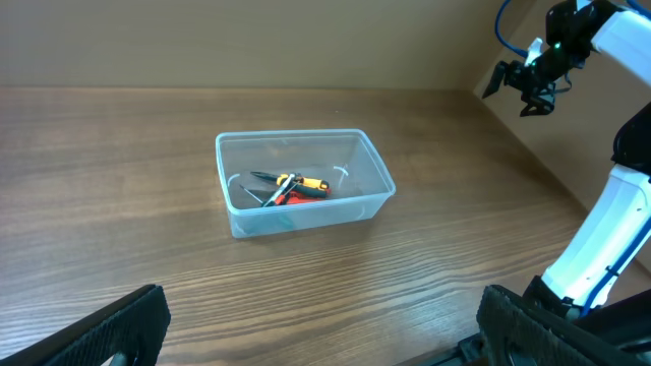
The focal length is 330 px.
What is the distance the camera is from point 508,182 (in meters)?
0.89

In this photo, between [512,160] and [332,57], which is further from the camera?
[512,160]

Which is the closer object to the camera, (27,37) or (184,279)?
(184,279)

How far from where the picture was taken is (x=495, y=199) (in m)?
0.83

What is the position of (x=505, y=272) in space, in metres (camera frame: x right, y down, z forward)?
(0.371, 0.185, 0.683)

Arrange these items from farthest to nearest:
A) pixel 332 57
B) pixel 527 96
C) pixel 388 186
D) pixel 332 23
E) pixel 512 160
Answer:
pixel 512 160 > pixel 332 57 > pixel 332 23 > pixel 527 96 > pixel 388 186

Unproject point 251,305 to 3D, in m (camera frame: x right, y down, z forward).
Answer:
(-0.117, 0.189, 0.513)

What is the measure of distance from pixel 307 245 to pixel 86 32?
614 millimetres

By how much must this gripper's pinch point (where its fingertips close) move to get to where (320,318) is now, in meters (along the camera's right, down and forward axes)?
(-0.008, 0.181, 0.431)

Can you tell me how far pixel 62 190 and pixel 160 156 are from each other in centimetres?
17.0

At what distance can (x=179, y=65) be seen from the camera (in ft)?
2.53

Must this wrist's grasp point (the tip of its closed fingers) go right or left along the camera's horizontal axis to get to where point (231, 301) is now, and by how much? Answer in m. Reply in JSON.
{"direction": "left", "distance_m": 0.147}

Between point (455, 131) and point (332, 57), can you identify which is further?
point (455, 131)

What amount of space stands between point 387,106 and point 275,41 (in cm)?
38.0

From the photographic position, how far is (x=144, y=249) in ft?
1.74

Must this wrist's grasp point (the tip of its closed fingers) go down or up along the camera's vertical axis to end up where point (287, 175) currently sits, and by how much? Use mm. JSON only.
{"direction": "up", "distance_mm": 52}

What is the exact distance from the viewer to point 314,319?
523mm

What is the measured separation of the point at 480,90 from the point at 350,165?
2.358 feet

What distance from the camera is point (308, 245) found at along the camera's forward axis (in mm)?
611

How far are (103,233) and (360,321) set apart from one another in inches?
17.40

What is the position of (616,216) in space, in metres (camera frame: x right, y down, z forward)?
(0.366, 0.040, 0.411)

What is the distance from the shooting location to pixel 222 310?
19.61 inches

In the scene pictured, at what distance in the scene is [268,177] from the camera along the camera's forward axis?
673mm

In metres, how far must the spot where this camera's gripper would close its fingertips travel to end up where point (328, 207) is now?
0.48

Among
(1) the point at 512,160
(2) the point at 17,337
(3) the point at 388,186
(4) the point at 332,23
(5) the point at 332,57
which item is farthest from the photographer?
(1) the point at 512,160

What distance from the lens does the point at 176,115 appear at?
29.46 inches

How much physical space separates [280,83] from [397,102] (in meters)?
0.36
